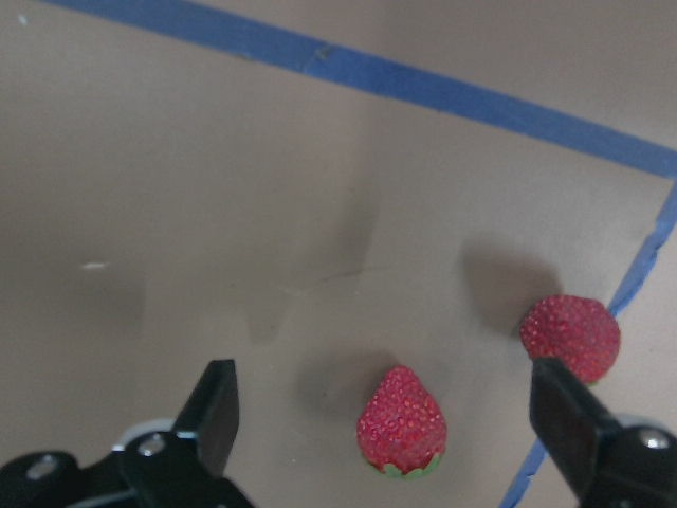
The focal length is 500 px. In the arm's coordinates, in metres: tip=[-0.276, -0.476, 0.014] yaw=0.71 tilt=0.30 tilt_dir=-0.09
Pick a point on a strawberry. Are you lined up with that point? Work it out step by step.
Strawberry: pixel (400, 423)
Going straight down, the gripper lands at: (368, 338)
Error right in the picture: about 0.006 m
Error up in the picture: about -0.021 m
Picture right, in the arm's axes = (cos(yaw), sin(yaw)) = (cos(0.71), sin(0.71)) = (0.758, 0.652)
Picture up, in the arm's axes = (-sin(yaw), cos(yaw)) = (-0.652, 0.758)
Move = error right * picture right + error up * picture up = 0.006 * (0.758, 0.652) + (-0.021) * (-0.652, 0.758) = (0.018, -0.012) m
Target = tip + move = (-0.276, -0.476) + (0.018, -0.012) = (-0.258, -0.488) m
Distance to move = sqrt(0.018^2 + (-0.012)^2) = 0.022 m
Lined up (within 0.02 m)? 0.022 >= 0.02, so no
